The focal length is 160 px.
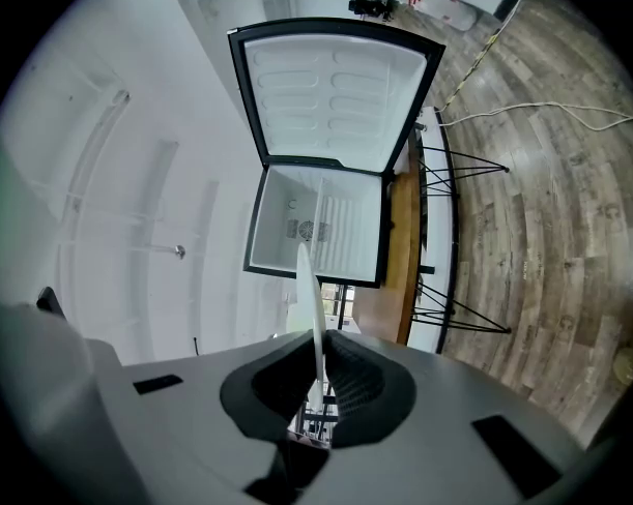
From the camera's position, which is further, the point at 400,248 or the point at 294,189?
the point at 294,189

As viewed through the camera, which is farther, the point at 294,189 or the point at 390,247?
the point at 294,189

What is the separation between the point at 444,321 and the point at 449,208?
108.0cm

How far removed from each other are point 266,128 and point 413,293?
79.8 centimetres

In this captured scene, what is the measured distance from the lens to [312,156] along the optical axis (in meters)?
0.633

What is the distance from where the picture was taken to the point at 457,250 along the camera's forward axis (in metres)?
1.142

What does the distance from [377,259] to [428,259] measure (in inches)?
51.38

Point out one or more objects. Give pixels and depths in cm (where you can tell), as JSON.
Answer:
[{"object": "fridge door", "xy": [335, 88]}, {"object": "wooden table", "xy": [402, 245], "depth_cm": 50.1}, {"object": "wood floor", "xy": [548, 194]}, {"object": "white plate", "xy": [309, 297]}]

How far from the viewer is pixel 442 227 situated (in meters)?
1.302

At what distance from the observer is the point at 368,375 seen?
0.210ft

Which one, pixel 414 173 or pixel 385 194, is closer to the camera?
pixel 414 173

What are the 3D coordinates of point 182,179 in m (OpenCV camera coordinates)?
(-2.687, -1.464, 2.434)

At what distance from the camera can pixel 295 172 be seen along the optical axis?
2.253ft

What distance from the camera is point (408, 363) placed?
54mm

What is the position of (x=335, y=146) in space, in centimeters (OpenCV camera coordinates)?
(7.4, -43.7, 56.8)

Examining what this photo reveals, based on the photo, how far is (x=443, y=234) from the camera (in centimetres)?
128.2

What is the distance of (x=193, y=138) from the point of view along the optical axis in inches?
78.22

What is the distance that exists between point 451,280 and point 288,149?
1598 millimetres
